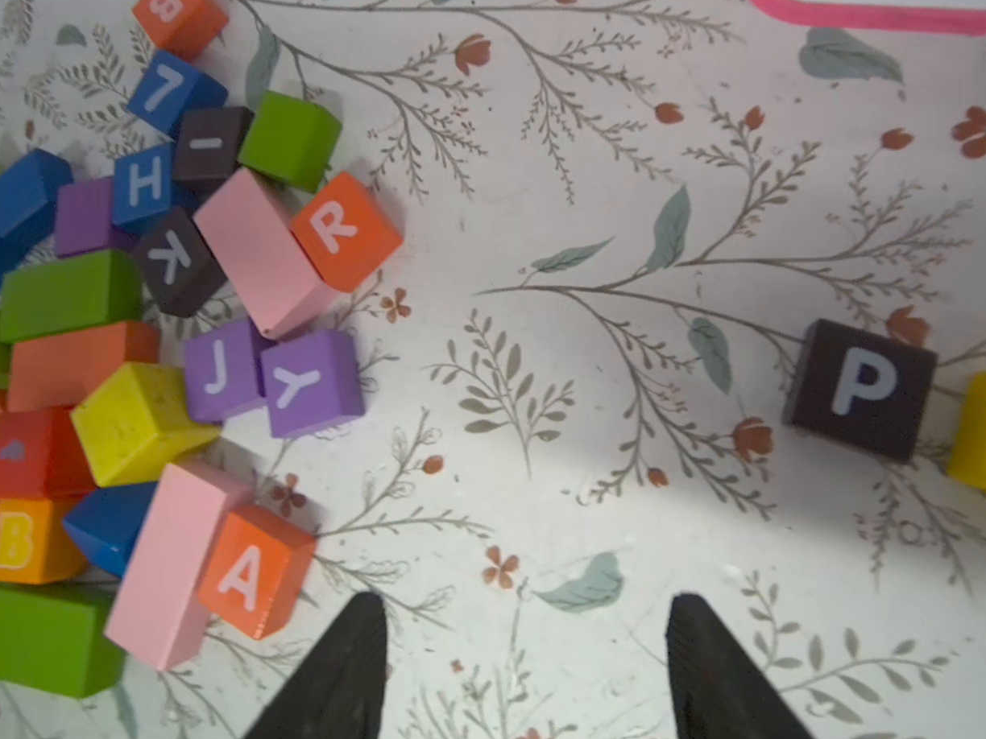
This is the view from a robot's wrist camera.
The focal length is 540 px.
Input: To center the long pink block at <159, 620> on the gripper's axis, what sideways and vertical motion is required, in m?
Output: Left 0.128 metres, down 0.083 metres
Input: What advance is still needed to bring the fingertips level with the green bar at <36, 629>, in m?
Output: 0.066 metres
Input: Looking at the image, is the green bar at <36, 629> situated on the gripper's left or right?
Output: Left
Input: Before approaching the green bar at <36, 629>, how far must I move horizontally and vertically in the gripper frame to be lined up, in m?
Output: Left 0.181 metres, down 0.095 metres
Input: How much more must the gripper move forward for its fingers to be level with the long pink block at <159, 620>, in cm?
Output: 6.2 centimetres
